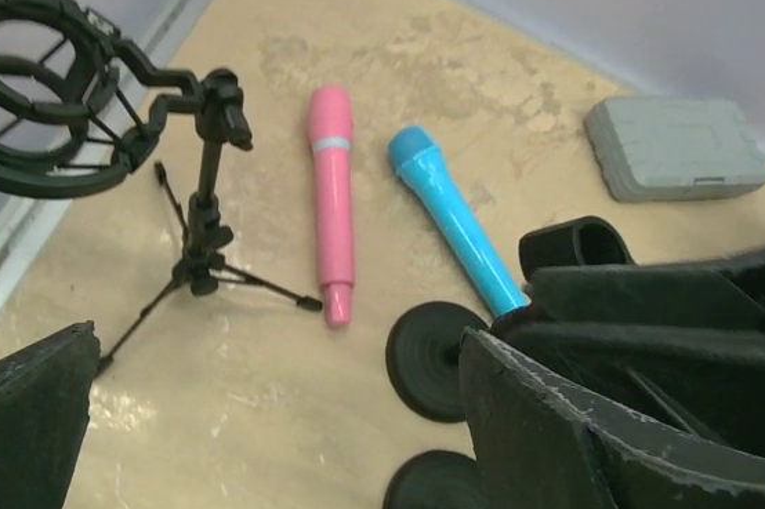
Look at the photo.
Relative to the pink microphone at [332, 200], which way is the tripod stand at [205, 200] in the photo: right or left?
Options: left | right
left
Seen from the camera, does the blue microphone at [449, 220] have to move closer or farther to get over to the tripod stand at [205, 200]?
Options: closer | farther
closer
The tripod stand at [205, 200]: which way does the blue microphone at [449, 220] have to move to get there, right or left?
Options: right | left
left
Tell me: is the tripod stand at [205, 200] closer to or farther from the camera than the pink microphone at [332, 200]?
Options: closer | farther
closer
